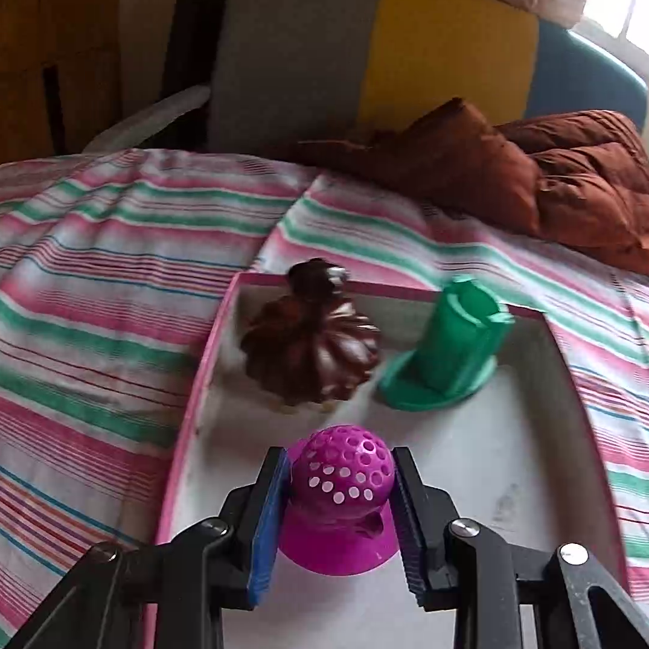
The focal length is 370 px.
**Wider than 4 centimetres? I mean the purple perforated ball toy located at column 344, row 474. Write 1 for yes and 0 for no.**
0

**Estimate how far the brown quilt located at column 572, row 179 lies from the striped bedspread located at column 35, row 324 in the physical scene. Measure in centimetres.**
That's roughly 54.2 centimetres.

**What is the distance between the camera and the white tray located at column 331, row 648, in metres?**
The depth is 0.110 metres.

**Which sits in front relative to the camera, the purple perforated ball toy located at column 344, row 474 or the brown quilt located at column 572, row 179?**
The purple perforated ball toy is closer.

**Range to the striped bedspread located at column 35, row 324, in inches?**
Looks like 7.6 inches.

